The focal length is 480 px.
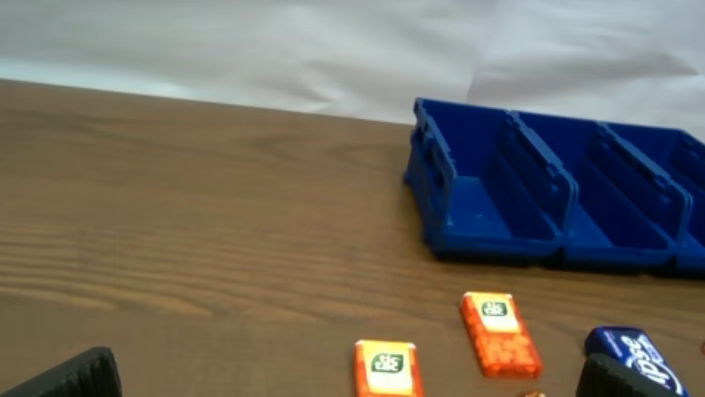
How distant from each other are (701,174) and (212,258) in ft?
1.548

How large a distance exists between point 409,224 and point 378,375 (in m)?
0.183

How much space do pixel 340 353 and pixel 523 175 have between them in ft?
0.786

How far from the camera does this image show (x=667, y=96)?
24.77 inches

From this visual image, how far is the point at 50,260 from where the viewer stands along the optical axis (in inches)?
12.85

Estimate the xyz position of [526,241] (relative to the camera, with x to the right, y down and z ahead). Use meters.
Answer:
(0.136, 0.034, 0.378)

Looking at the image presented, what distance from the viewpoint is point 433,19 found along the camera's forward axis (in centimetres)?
55.2

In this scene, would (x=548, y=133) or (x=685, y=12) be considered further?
(x=685, y=12)

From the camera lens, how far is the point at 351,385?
28.0 cm

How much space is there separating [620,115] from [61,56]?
0.707m

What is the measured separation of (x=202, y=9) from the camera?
53.5 centimetres

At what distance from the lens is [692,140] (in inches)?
19.42

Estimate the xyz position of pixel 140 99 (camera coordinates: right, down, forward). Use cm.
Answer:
(-25.6, -12.0, 57.0)

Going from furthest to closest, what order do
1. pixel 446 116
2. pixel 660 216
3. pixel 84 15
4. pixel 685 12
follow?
pixel 685 12
pixel 84 15
pixel 446 116
pixel 660 216

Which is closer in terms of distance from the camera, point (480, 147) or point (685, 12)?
point (480, 147)

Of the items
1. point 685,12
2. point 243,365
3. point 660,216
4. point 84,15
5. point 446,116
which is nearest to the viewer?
point 243,365

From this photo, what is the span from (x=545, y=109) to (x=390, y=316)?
418mm

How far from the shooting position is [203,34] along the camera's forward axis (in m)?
0.550

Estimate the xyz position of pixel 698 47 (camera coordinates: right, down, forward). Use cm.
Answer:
(42.2, -18.4, 59.4)

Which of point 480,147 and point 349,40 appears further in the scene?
point 349,40

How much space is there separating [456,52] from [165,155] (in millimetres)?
353

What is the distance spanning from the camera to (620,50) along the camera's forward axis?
0.588m

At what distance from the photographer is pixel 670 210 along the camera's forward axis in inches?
15.43
